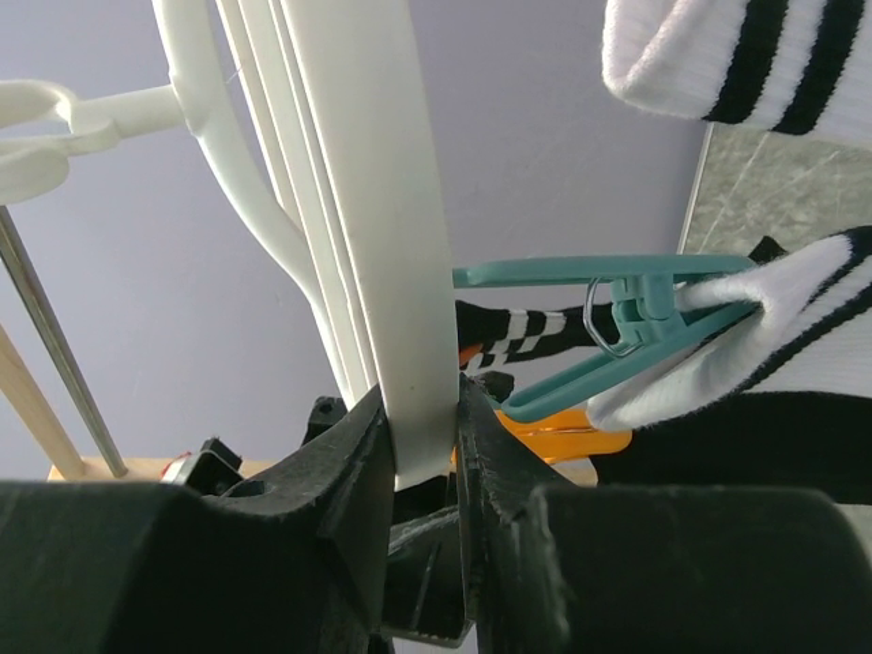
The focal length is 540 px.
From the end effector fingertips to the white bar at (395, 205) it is 7 cm.
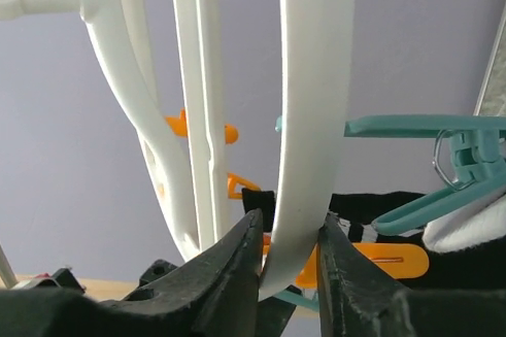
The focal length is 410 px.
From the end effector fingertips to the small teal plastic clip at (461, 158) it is 7 cm.
